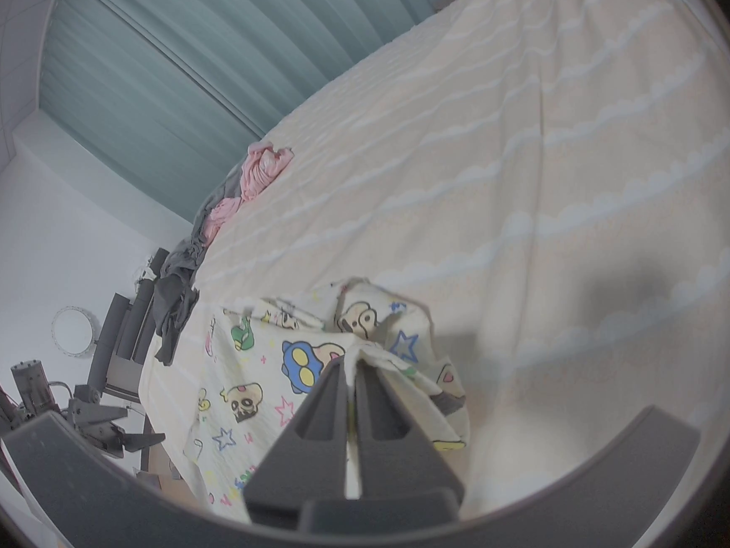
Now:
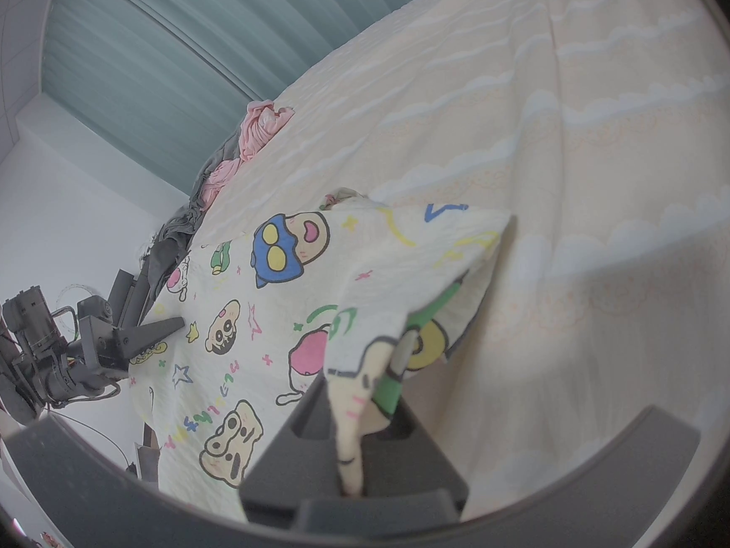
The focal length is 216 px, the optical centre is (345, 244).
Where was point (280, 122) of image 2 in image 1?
[280, 165]
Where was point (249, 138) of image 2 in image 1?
[251, 181]
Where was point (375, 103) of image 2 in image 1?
[375, 174]
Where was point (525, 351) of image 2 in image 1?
[481, 415]
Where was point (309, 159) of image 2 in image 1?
[316, 223]
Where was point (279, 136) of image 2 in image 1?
[281, 182]
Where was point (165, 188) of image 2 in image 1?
[161, 212]
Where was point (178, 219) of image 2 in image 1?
[180, 254]
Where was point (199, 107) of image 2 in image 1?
[195, 135]
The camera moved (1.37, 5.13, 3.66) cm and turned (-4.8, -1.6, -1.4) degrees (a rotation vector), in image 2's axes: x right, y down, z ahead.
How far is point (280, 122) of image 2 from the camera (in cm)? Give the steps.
In image 1: (280, 165)
Lens distortion: too large to triangulate
Depth by eye ≈ 49.9 cm
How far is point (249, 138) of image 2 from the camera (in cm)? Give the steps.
In image 1: (251, 181)
Lens distortion: too large to triangulate
Depth by eye ≈ 50.3 cm
